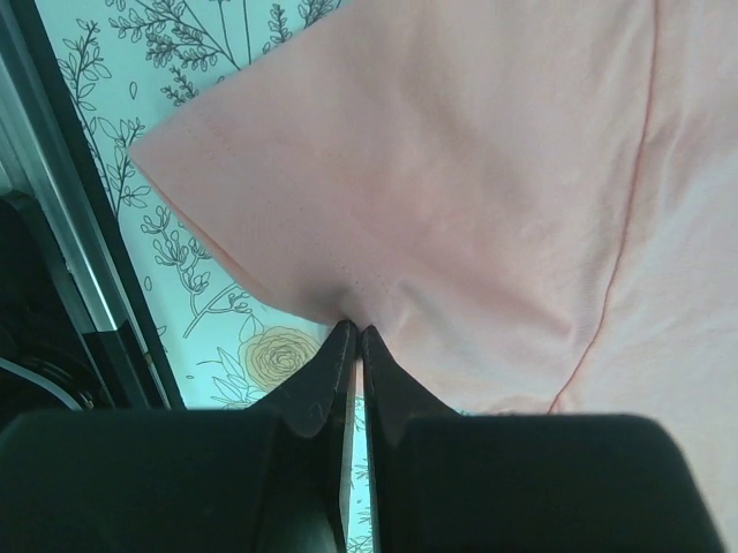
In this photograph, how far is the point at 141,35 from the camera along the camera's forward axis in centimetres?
14.9

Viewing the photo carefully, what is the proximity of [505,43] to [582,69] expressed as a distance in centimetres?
2.7

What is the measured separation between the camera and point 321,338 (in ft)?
0.651

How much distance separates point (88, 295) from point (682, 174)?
0.243 m

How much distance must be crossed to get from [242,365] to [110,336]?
0.064 metres

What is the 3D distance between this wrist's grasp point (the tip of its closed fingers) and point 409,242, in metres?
0.045

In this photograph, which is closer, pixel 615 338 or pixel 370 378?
pixel 370 378

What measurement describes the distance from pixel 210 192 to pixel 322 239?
0.044 metres

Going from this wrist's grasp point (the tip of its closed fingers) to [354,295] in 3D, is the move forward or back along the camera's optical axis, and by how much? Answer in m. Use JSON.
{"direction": "forward", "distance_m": 0.024}

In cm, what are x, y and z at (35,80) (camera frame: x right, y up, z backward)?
(-11.6, 7.2, -15.9)

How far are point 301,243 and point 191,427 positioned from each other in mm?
138

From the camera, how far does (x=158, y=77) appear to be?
0.155m

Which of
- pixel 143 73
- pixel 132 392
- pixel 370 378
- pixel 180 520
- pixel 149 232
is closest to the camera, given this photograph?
pixel 180 520

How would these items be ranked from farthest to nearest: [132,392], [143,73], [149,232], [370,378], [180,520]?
[132,392], [149,232], [143,73], [370,378], [180,520]

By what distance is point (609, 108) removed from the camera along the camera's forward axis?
151 mm

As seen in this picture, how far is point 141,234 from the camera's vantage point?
0.594 ft

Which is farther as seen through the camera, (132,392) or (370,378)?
(132,392)

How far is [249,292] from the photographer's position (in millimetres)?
179

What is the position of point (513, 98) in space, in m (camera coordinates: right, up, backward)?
(0.051, 0.061, -0.149)

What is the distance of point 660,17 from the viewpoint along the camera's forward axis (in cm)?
14.0

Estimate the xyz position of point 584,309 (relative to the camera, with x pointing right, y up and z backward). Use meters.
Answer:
(0.092, -0.012, -0.184)

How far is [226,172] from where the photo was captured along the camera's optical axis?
16.2 centimetres

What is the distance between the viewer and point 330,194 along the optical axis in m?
0.165

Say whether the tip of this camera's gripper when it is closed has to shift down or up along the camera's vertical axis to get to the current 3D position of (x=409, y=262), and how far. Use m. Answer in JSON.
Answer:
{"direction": "up", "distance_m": 0.025}

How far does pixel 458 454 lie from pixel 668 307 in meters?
0.191

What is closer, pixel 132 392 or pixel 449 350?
pixel 449 350

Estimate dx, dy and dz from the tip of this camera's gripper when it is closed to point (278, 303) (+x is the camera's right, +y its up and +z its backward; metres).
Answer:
(-0.031, 0.009, -0.030)
